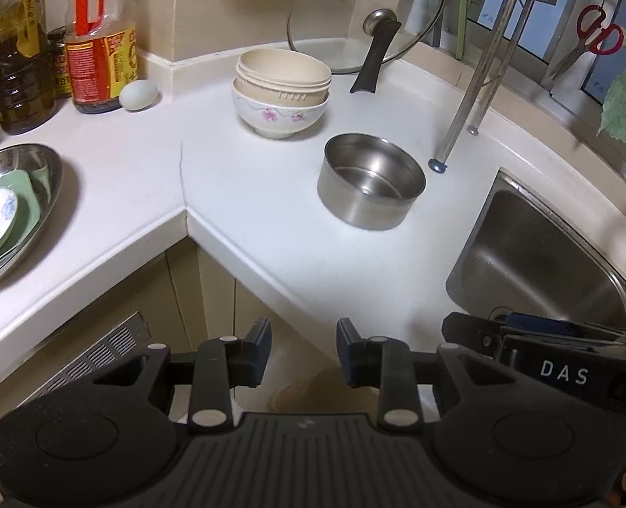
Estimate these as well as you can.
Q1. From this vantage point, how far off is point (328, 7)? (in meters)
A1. 0.55

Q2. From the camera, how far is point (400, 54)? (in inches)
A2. 24

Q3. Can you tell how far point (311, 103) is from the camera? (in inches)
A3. 14

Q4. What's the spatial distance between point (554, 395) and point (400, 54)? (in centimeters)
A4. 74

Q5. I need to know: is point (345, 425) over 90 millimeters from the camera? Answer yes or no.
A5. no

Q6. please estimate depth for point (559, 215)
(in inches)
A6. 20

